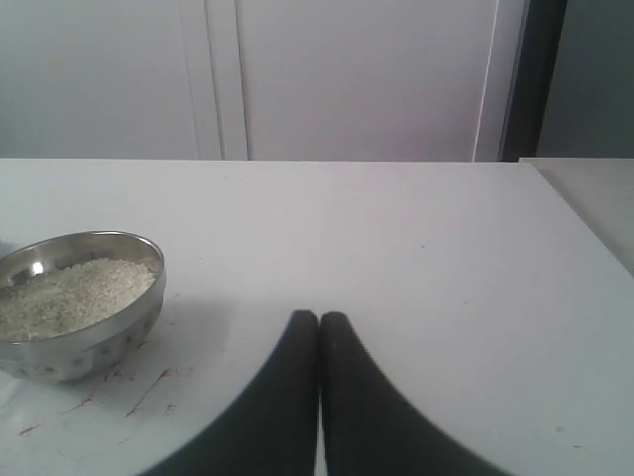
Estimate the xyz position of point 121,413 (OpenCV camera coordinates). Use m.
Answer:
(-0.133, 0.134, 0.337)

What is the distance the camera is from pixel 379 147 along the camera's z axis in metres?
1.191

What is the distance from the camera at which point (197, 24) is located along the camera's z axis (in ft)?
3.521

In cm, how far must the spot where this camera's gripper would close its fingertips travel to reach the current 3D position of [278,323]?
30.1

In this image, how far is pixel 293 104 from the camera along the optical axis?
3.777 feet

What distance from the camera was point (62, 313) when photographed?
0.373 metres

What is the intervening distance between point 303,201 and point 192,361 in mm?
283

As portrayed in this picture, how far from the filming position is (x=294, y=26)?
1.066m

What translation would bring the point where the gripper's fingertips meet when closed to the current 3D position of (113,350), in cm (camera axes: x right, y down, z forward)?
(-14.0, 5.8, 21.6)

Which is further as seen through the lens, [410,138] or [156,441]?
[410,138]

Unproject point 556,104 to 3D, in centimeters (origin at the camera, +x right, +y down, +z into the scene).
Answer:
(51.0, -23.8, 104.5)

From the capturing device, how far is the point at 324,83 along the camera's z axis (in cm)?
112.0

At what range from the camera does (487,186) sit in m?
0.650

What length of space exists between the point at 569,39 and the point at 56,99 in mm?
1127

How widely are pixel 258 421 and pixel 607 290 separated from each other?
47.3 cm

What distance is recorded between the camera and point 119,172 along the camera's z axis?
28.07 inches

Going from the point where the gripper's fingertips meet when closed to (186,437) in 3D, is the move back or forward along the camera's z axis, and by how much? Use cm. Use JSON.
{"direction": "forward", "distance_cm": 19.9}

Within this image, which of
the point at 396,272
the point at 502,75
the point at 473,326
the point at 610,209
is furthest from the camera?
the point at 502,75

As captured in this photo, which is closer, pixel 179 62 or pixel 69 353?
pixel 69 353

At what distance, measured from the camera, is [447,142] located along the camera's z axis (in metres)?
1.184

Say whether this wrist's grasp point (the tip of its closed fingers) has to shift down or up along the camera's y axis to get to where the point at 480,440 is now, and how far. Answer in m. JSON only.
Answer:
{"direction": "down", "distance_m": 0.109}

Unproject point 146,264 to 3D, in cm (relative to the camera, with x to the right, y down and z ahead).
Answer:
(-14.1, 3.9, 40.6)

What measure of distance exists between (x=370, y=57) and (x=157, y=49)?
1.567 feet

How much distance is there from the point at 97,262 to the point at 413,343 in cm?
27.1

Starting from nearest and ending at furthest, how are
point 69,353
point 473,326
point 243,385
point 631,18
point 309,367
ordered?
1. point 309,367
2. point 69,353
3. point 243,385
4. point 473,326
5. point 631,18

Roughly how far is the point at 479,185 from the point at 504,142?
565 millimetres
